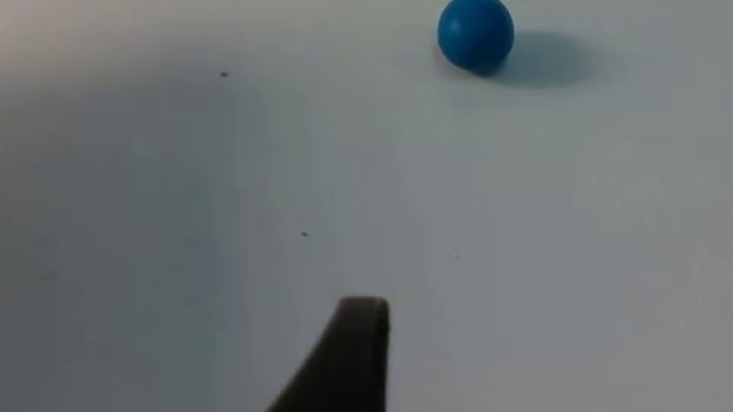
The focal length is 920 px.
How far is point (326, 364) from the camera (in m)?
0.097
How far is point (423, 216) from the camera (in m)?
0.458
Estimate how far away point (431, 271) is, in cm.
43.8
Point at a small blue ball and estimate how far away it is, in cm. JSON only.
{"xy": [473, 32], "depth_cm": 48.8}
